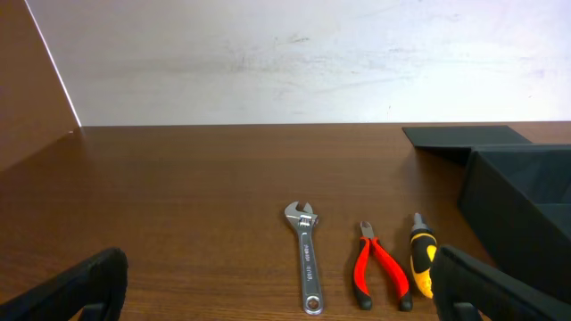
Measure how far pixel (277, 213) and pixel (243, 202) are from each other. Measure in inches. 2.1 in.
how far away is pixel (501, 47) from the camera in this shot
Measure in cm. 51.9 cm.
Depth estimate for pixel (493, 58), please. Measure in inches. 20.9 in.
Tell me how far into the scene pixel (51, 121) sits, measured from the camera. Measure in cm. 60.3 cm.
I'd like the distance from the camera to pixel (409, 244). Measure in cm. 32.0 cm.
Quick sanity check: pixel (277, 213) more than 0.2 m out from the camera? Yes.
